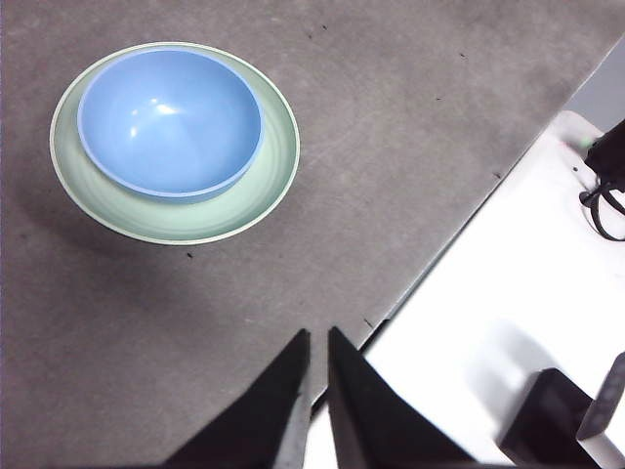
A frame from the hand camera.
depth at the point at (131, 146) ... 15.0 inches
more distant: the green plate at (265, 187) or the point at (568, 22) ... The point at (568, 22)
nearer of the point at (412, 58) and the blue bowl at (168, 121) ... The blue bowl at (168, 121)
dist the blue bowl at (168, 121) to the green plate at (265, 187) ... 4.4 inches
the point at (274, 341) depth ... 13.9 inches
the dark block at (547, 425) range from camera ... 14.7 inches
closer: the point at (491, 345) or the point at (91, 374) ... The point at (91, 374)
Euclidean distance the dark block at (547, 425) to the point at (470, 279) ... 5.3 inches
